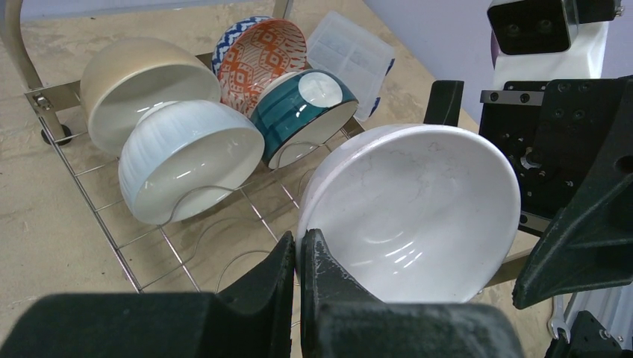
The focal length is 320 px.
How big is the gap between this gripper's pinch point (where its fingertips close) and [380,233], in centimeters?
5.2

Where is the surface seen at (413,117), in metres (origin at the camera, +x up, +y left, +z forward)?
(0.114, -0.162, 0.565)

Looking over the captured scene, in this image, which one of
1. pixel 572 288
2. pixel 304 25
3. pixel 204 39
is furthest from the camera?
pixel 304 25

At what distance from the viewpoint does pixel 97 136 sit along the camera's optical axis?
0.25 m

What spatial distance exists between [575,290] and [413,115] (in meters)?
0.45

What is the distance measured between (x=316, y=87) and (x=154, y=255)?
219mm

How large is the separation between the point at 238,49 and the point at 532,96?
285mm

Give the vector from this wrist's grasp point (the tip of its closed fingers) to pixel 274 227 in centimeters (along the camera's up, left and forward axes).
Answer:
(-2.7, 4.6, 21.6)

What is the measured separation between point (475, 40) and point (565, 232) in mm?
572

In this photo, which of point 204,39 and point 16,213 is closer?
point 16,213

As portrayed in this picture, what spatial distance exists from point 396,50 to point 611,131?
564 millimetres

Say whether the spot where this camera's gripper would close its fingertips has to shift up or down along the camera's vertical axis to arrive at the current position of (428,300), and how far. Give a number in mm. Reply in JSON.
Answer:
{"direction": "down", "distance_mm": 39}

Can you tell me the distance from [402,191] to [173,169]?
0.21m

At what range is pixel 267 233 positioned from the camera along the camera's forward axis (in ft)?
1.18

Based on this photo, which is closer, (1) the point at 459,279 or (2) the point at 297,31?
(1) the point at 459,279

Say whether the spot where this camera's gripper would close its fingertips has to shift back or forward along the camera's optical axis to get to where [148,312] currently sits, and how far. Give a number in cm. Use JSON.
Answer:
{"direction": "back", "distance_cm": 11.5}

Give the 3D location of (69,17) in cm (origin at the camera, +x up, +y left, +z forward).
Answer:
(20.8, 31.8, 40.0)

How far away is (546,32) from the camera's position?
7.25 inches

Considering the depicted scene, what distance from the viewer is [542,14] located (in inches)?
6.98

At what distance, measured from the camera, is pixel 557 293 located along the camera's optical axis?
0.485 feet

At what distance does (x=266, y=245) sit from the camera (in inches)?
13.84

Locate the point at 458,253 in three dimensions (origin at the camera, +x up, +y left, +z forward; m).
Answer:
(-0.039, -0.074, 0.173)

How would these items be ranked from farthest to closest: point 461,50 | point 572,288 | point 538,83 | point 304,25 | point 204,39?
1. point 461,50
2. point 304,25
3. point 204,39
4. point 538,83
5. point 572,288

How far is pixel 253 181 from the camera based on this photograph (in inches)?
15.05

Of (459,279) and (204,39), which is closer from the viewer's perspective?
(459,279)

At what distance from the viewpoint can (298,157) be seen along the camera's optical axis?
0.37 meters

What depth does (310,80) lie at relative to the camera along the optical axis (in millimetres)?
287
